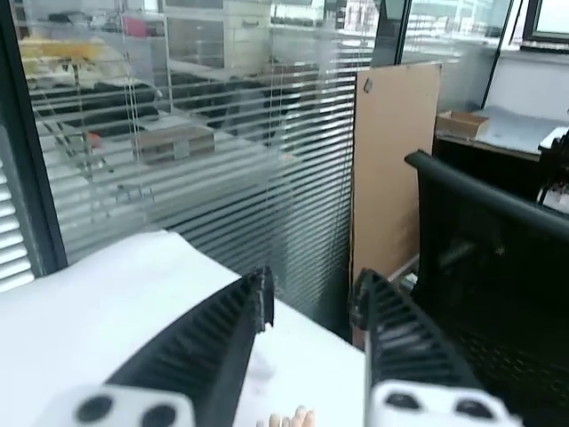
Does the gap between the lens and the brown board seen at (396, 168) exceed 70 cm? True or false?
True.
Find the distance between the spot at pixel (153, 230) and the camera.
About 74.2 cm.
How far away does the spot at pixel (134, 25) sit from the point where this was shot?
About 60.4 cm.
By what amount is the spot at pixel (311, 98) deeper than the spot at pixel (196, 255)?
About 32.1 cm.
